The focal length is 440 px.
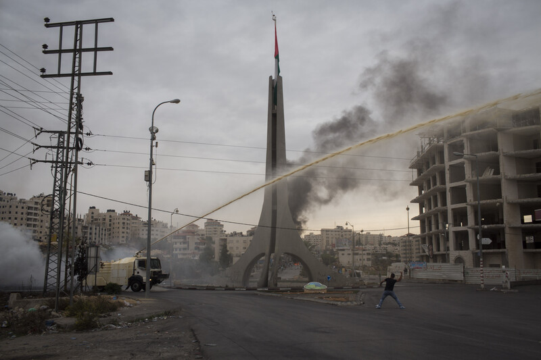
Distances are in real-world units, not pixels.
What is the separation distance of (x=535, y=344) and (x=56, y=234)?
88.8ft

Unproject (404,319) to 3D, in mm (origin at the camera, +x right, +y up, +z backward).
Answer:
(4436, -4604, -14445)

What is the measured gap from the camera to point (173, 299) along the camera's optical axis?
23969 mm

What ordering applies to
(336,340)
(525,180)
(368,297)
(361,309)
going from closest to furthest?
(336,340) < (361,309) < (368,297) < (525,180)

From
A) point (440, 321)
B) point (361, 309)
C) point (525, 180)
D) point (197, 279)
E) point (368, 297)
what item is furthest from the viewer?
point (197, 279)

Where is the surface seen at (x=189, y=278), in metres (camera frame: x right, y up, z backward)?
(-14.22, -17.38, -76.94)

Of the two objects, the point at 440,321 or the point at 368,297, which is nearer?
the point at 440,321

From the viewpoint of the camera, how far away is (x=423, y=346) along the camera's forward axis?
9477mm

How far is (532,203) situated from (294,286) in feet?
107

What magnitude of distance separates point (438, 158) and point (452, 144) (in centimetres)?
477

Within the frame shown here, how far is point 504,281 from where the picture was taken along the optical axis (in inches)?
1345

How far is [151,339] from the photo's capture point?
11008 millimetres

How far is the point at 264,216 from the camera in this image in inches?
1923

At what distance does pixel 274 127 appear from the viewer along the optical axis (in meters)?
50.4

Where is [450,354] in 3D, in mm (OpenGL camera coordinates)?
(3553, -3440, -8617)

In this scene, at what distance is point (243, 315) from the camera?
16.1 m

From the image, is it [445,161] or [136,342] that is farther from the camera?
[445,161]

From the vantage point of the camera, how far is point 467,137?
59188mm

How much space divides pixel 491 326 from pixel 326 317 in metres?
5.04

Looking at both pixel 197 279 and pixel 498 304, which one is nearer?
pixel 498 304

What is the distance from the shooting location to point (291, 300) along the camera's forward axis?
78.6 ft

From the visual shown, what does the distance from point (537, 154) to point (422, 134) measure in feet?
51.9

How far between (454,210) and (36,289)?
5389 centimetres
